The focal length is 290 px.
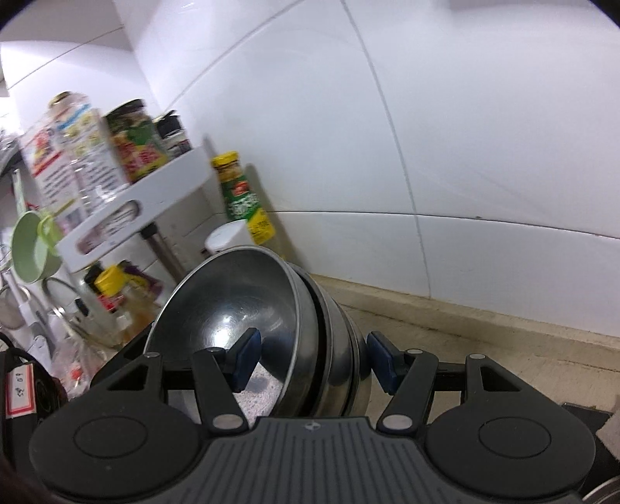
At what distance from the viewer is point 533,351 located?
26.2cm

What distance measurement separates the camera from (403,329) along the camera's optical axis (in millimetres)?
383

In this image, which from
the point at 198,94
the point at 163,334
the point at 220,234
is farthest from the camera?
the point at 198,94

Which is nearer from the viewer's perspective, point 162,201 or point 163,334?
point 163,334

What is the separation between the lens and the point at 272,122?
0.329 meters

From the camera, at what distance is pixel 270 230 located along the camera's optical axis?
0.407 m

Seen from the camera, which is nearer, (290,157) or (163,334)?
(163,334)

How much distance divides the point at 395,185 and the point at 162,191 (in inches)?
9.34

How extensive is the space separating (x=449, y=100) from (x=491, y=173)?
74mm

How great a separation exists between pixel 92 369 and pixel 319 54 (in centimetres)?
76.6

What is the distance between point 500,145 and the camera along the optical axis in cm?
19.1

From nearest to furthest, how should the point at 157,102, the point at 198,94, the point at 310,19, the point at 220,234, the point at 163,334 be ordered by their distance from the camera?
1. the point at 163,334
2. the point at 310,19
3. the point at 220,234
4. the point at 198,94
5. the point at 157,102

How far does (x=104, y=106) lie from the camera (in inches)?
14.85

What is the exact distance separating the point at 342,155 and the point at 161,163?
19.4 cm

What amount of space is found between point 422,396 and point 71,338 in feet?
2.489

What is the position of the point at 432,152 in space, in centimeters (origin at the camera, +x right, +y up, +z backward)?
(11.2, 10.5, -23.8)

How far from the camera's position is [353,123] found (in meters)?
0.268

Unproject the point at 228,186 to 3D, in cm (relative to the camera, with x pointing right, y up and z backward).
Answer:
(-11.0, 10.6, -36.6)

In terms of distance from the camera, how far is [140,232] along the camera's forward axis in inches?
13.38

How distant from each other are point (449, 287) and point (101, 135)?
0.409 meters

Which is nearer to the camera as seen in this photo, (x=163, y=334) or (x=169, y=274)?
(x=163, y=334)

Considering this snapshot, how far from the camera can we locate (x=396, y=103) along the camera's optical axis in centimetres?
22.7

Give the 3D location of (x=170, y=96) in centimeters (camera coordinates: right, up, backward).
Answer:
(-25.0, 30.4, -41.0)
